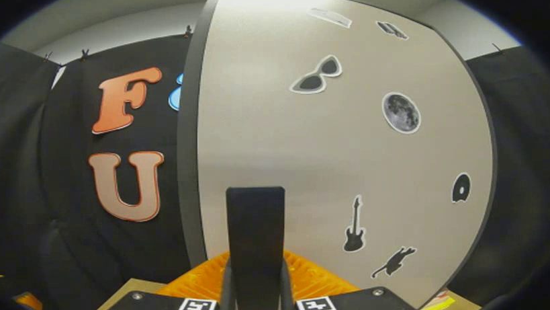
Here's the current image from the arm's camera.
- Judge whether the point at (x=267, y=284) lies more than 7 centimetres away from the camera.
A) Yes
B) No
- A) Yes
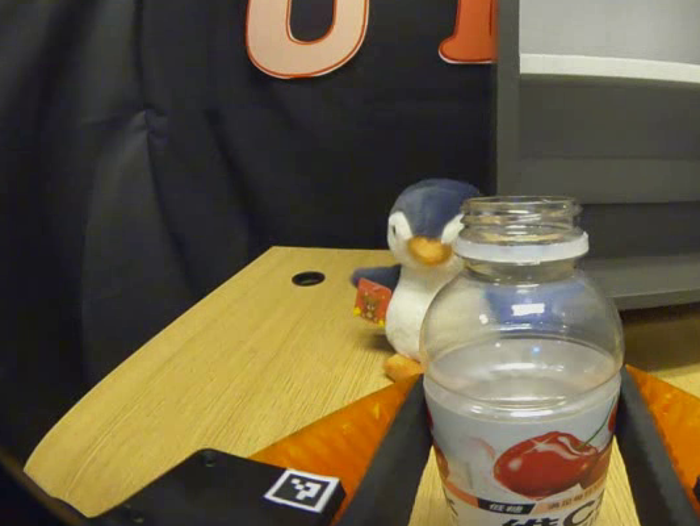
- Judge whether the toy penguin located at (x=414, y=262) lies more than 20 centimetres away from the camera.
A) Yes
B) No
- A) Yes
